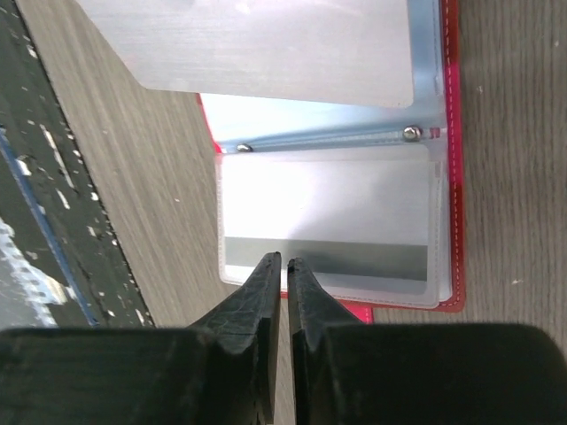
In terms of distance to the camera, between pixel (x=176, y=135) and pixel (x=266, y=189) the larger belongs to pixel (x=176, y=135).
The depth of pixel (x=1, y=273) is thirty-one centimetres.
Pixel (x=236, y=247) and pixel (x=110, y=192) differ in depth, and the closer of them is pixel (x=236, y=247).
